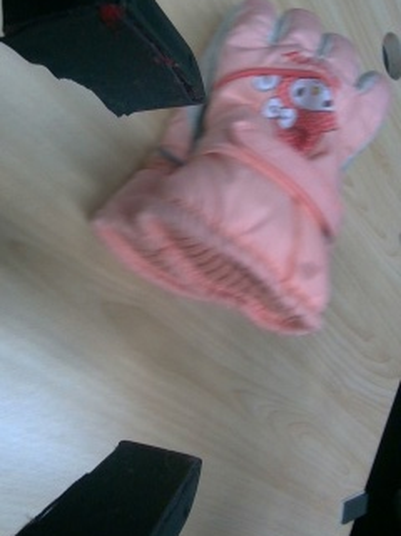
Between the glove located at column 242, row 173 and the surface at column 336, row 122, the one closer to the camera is the glove located at column 242, row 173.
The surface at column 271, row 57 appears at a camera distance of 17.9 cm.
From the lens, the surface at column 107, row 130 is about 20.0 cm away.
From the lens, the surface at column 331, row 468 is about 36.4 cm away.
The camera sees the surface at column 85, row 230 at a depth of 19.8 cm.
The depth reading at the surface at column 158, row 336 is 23.2 cm.
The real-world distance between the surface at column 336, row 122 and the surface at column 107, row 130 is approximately 12.3 cm.
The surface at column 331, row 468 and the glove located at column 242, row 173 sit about 33.6 cm from each other.
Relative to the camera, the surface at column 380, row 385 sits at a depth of 41.1 cm.
